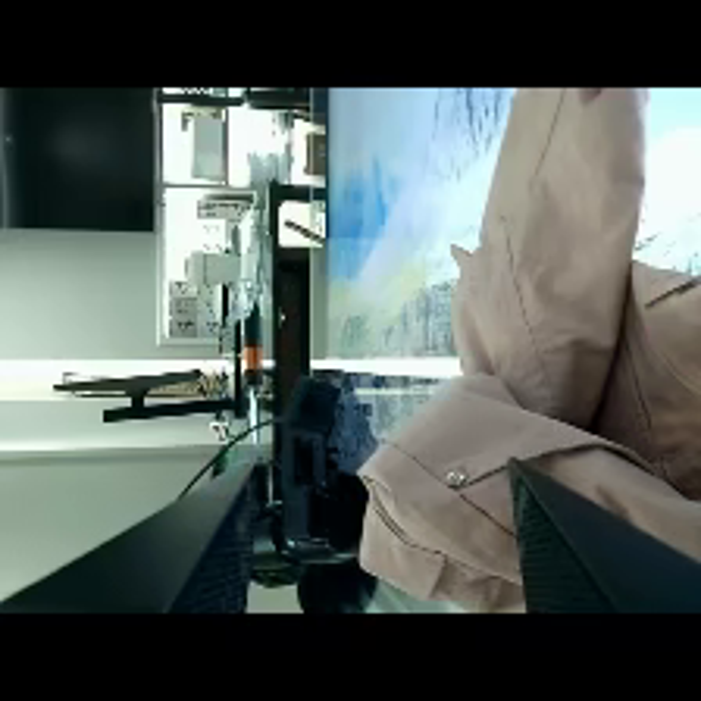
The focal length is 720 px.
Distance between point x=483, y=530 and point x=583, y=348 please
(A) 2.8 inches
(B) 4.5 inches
B
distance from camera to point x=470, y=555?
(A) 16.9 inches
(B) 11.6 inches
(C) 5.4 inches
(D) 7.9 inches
B
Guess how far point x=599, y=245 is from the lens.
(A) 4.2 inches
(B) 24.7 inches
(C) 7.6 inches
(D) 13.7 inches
D
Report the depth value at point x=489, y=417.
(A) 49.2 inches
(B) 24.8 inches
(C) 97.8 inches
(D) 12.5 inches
D
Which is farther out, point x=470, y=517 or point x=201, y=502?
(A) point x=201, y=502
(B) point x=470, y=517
B
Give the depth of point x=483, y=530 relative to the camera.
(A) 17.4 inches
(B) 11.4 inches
B
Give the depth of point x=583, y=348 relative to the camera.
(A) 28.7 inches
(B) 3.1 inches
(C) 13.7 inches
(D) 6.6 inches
C
